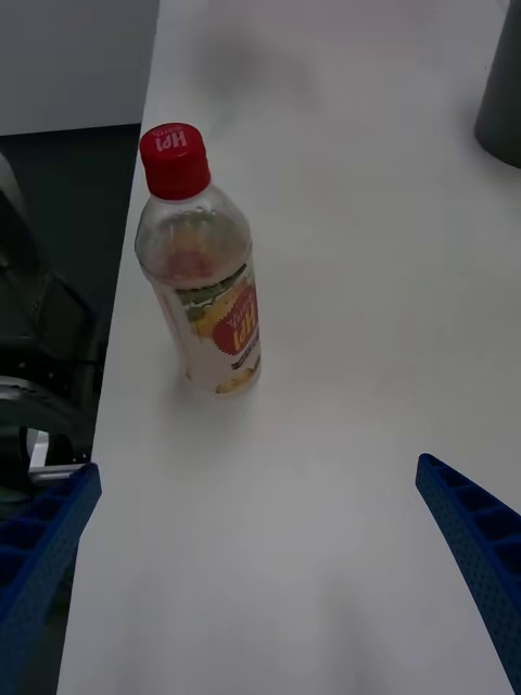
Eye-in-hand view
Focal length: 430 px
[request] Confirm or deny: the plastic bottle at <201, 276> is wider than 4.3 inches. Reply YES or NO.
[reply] NO
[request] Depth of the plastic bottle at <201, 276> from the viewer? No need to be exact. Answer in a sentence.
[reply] The distance from the camera to the plastic bottle at <201, 276> is 0.23 metres.
